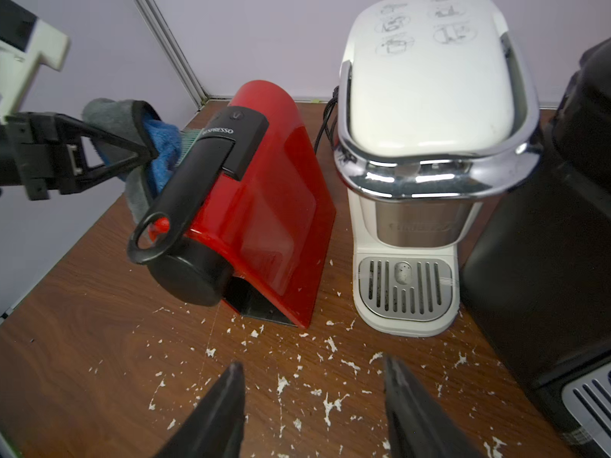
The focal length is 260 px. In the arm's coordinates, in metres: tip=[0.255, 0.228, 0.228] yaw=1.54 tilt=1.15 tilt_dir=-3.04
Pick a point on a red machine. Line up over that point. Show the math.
Red machine: pixel (269, 198)
Spot straight below the gripper: (364, 422)
Gap right in the image ≈ -0.052 m
Gap up in the image ≈ 0.150 m
Image right, in the arm's axes = (cos(yaw), sin(yaw)) = (cos(1.54), sin(1.54)) = (0.031, 1.000)
Image up, in the arm's axes = (-sin(yaw), cos(yaw)) = (-1.000, 0.031)
Move = gap right · image right + gap up · image up = -0.052 · (0.031, 1.000) + 0.150 · (-1.000, 0.031) = (-0.152, -0.047) m
Goal = tip + move = (0.255, 0.228) + (-0.152, -0.047) = (0.103, 0.181) m
Distance to move = √((-0.152)² + (-0.047)²) = 0.159 m
Lined up before the move (within 0.02 m)? 0.159 ≥ 0.02, so no
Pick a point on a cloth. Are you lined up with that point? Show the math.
Cloth: pixel (162, 147)
Spot straight below the gripper: (364, 422)
Gap right in the image ≈ -0.184 m
Gap up in the image ≈ 0.235 m
Image right, in the arm's axes = (cos(yaw), sin(yaw)) = (cos(1.54), sin(1.54)) = (0.031, 1.000)
Image up, in the arm's axes = (-sin(yaw), cos(yaw)) = (-1.000, 0.031)
Move = gap right · image right + gap up · image up = -0.184 · (0.031, 1.000) + 0.235 · (-1.000, 0.031) = (-0.241, -0.177) m
Goal = tip + move = (0.255, 0.228) + (-0.241, -0.177) = (0.014, 0.051) m
Distance to move = √((-0.241)² + (-0.177)²) = 0.299 m
Lined up (within 0.02 m)? 0.299 ≥ 0.02, so no
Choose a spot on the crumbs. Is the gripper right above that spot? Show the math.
Crumbs: pixel (328, 344)
Spot straight below the gripper: (364, 422)
Gap right in the image ≈ -0.032 m
Gap up in the image ≈ 0.070 m
Image right, in the arm's axes = (cos(yaw), sin(yaw)) = (cos(1.54), sin(1.54)) = (0.031, 1.000)
Image up, in the arm's axes = (-sin(yaw), cos(yaw)) = (-1.000, 0.031)
Move = gap right · image right + gap up · image up = -0.032 · (0.031, 1.000) + 0.070 · (-1.000, 0.031) = (-0.071, -0.030) m
Goal = tip + move = (0.255, 0.228) + (-0.071, -0.030) = (0.184, 0.198) m
Distance to move = √((-0.071)² + (-0.030)²) = 0.077 m
Lined up (within 0.02 m)? 0.077 ≥ 0.02, so no
